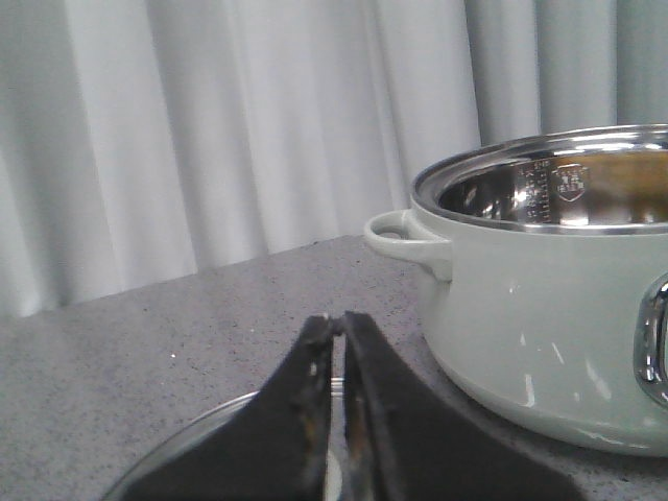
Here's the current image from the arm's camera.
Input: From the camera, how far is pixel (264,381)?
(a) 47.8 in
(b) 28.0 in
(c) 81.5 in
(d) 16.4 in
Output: (d)
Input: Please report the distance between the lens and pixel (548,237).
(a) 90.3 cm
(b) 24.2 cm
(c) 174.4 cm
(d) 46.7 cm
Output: (b)
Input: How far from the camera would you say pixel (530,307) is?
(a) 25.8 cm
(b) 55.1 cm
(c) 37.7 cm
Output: (a)
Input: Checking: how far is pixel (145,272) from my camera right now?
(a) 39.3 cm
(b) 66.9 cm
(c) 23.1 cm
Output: (b)
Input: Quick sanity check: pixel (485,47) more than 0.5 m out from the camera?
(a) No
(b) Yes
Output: (b)
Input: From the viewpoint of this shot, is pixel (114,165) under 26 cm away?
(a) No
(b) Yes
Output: (a)
